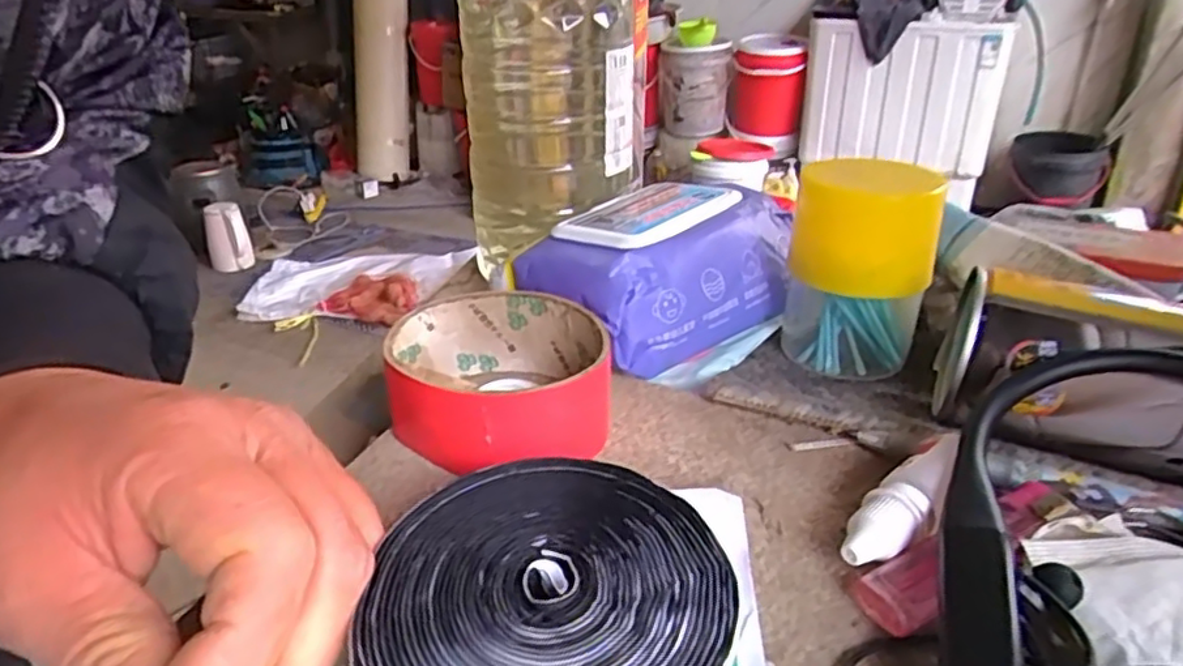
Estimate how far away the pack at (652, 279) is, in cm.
37.2
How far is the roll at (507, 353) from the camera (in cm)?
29.1
